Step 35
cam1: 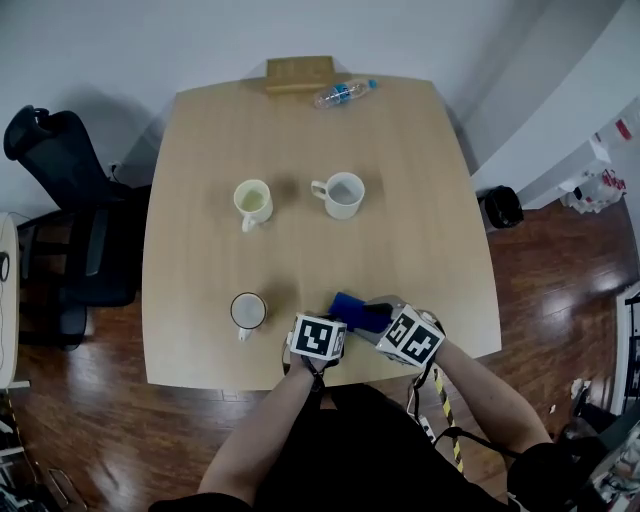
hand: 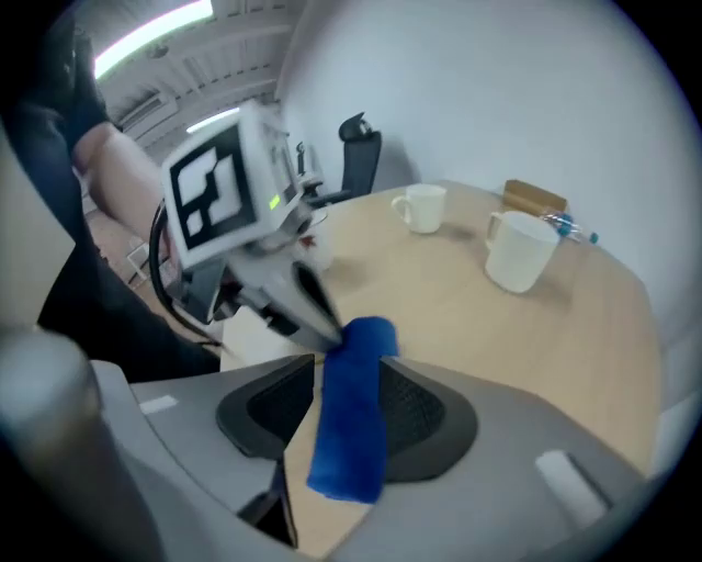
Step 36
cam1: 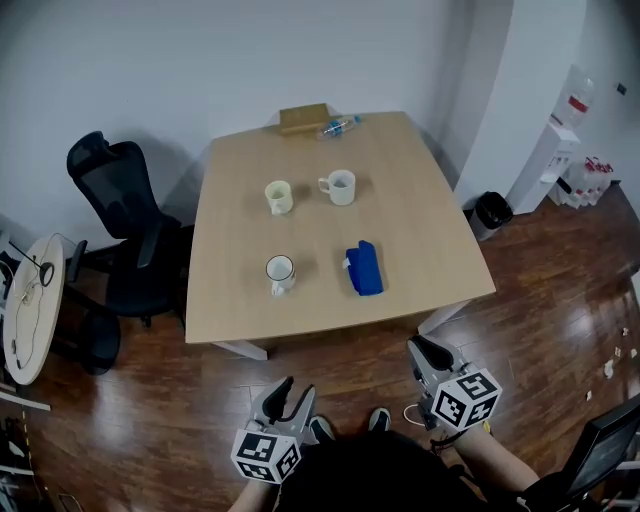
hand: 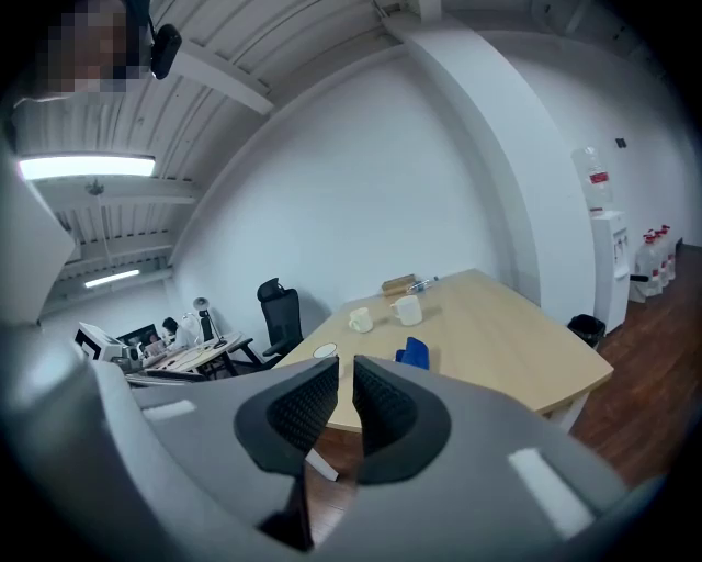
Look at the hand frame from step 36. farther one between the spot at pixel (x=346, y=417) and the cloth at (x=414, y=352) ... The cloth at (x=414, y=352)
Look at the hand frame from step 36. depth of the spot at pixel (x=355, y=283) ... 1295mm
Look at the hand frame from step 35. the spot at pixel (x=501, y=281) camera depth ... 200mm
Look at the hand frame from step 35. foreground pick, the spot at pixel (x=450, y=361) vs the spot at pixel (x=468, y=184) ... The spot at pixel (x=450, y=361)
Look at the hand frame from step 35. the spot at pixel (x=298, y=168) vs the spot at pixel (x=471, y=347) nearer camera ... The spot at pixel (x=471, y=347)
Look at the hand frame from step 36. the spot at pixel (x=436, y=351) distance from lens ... 400mm
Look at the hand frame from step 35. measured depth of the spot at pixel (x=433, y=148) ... 712mm
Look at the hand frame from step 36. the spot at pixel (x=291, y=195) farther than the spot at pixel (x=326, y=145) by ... 223mm
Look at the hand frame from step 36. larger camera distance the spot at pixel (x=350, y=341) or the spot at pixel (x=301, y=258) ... The spot at pixel (x=301, y=258)
